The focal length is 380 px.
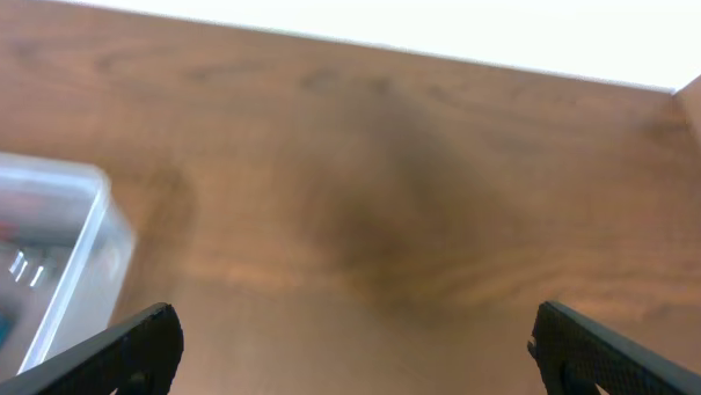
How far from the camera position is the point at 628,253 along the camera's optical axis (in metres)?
0.418

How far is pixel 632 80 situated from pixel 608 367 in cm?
64.6

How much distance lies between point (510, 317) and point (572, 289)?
0.082m

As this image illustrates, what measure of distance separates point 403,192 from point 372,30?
9.37 inches

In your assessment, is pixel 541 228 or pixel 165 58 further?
pixel 165 58

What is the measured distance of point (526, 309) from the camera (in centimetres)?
36.9

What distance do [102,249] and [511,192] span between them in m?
0.409

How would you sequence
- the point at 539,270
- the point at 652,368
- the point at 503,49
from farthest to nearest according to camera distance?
the point at 503,49 → the point at 539,270 → the point at 652,368

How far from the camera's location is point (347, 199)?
0.400 metres

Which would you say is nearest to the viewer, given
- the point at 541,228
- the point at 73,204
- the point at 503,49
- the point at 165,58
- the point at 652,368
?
the point at 652,368

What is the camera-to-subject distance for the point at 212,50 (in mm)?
475

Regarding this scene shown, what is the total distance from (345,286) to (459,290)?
0.113 metres

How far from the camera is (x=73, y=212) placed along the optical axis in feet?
0.980

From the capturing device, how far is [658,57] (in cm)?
51.8

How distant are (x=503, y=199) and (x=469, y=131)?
0.099 meters

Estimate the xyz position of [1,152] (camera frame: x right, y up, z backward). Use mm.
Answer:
(-347, 45, -370)

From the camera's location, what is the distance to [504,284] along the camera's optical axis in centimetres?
37.9

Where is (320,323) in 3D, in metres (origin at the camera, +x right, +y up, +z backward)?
(-0.027, -0.113, -0.336)

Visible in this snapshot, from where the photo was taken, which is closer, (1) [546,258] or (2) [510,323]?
(2) [510,323]

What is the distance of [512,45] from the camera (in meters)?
0.513

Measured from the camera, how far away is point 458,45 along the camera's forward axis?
517 millimetres

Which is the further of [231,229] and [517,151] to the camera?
[517,151]

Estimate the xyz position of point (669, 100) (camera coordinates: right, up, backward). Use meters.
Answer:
(0.477, 0.146, -0.558)
